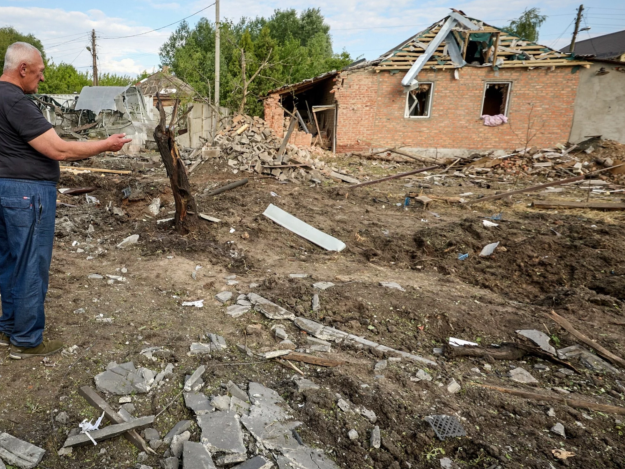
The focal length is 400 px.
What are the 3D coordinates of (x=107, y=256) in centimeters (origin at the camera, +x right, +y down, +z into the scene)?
(-266, 28, 520)

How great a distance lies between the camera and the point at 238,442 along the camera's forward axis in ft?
7.00

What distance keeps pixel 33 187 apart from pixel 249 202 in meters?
5.36

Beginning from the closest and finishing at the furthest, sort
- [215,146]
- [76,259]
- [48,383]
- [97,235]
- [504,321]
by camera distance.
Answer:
[48,383]
[504,321]
[76,259]
[97,235]
[215,146]

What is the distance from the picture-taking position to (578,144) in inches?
569

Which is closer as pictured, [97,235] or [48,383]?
[48,383]

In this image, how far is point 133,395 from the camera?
8.18ft

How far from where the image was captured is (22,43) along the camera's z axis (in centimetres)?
260

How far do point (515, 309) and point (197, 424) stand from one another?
129 inches

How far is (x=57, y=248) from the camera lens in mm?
5326

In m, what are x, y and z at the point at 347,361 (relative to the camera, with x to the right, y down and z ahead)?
(0.28, 0.99, 3.05)

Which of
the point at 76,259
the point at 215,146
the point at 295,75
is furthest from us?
the point at 295,75

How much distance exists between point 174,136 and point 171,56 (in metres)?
39.9

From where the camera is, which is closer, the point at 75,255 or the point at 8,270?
the point at 8,270

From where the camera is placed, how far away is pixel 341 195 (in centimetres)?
949

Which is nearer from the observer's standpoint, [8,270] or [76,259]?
[8,270]

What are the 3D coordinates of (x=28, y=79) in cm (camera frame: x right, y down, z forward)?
(-184, -100, 264)

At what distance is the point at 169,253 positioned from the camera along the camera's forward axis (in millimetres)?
5298

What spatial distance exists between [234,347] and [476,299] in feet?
9.03

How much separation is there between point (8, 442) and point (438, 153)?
15.2 metres

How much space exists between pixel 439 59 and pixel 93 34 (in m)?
29.8

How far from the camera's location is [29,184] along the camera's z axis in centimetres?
260

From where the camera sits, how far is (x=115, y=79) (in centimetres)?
4062
